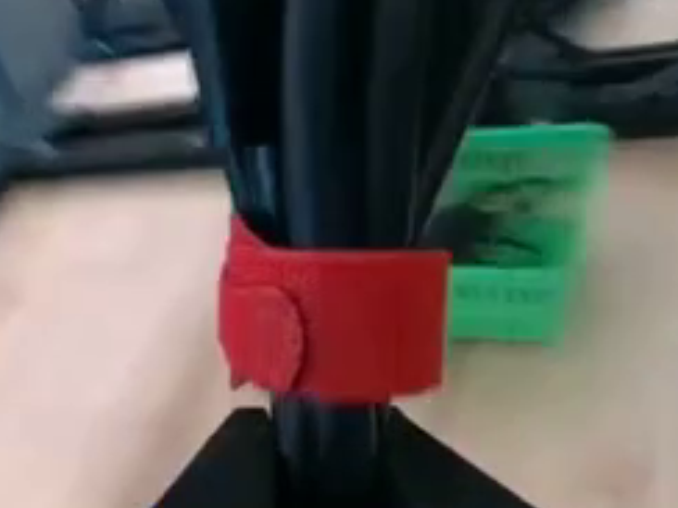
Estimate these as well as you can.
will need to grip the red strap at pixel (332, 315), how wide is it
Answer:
13 mm
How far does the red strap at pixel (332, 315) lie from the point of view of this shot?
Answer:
80 mm
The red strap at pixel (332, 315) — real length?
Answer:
21 mm
